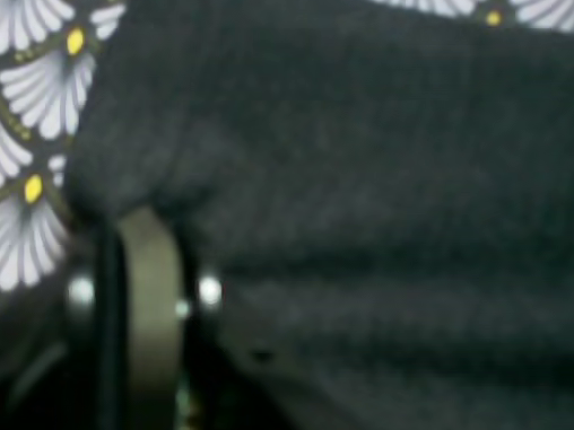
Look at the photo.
1. Roughly how much farther back than the point at column 151, row 406 is the point at column 99, row 186? Report lengths in inches.
1.6 inches
2. In three-dimensional space, how far apart are the point at column 151, row 406 and the T-shirt at column 468, row 256? Report lengths in inches.
3.0 inches
3. how about the T-shirt at column 468, row 256, is it farther than 4 inches from the camera
yes
4. How far from the camera would you say the point at column 225, row 67 is? Report lengths in inches.
5.8 inches
5. What's the camera's distance to the point at column 29, row 277? Report lengths in inches.
5.4 inches
6. Camera-to-point at column 356, row 287 range? Report lengths in inches.
5.3 inches
7. Please verify whether the lens is less than 4 inches from the point at column 565, row 282.
no
8. distance camera the point at column 524, row 148
Report lengths in inches.
5.8 inches
